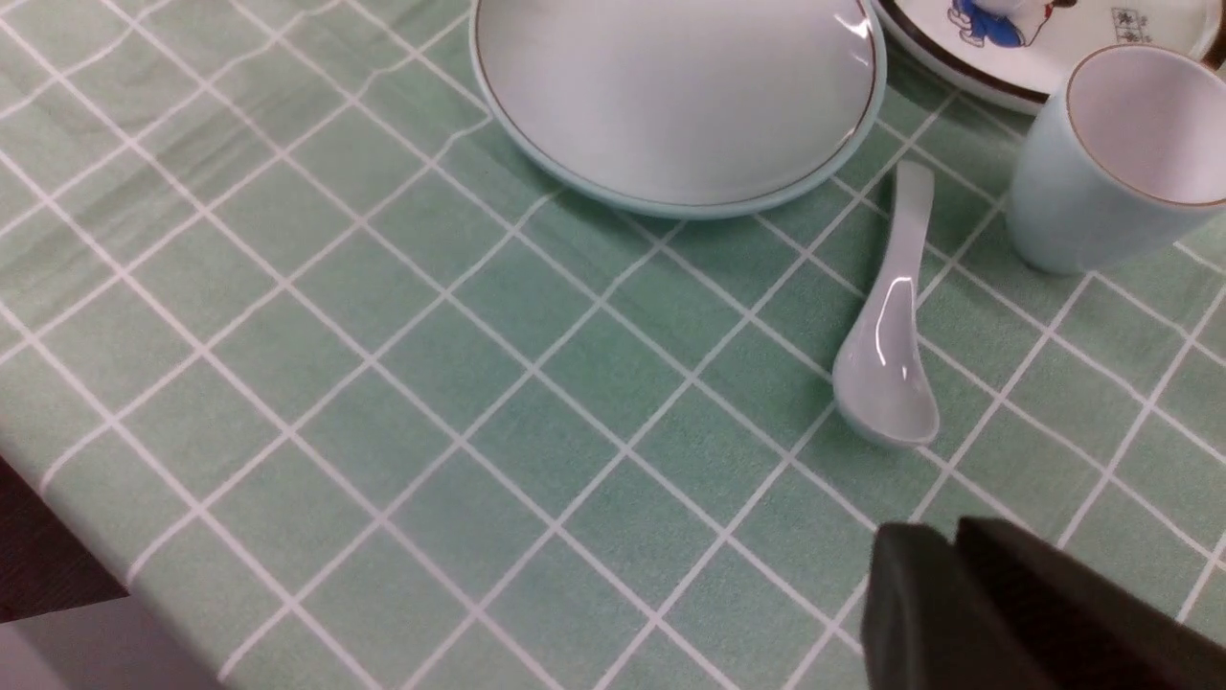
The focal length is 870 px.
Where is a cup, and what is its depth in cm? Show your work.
Pixel: (1117, 188)
Edge pixels: (1116, 46), (1116, 263)
Size in the image = 263 − 46 = 217 px
Actual size ≈ 8.1 cm
Distance = focal length × actual size ÷ size in the image = 870 × 8.1 ÷ 217 = 32.5 cm
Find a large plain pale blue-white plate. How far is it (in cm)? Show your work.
Pixel: (692, 106)
Edge pixels: (491, 109), (878, 109)
Size in the image = 878 − 491 = 387 px
Actual size ≈ 16.5 cm
Distance = focal length × actual size ÷ size in the image = 870 × 16.5 ÷ 387 = 37.1 cm
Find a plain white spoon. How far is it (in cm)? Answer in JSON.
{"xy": [883, 394], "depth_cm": 33.7}
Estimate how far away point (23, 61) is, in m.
0.38
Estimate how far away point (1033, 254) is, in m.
0.37
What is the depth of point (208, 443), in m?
0.32
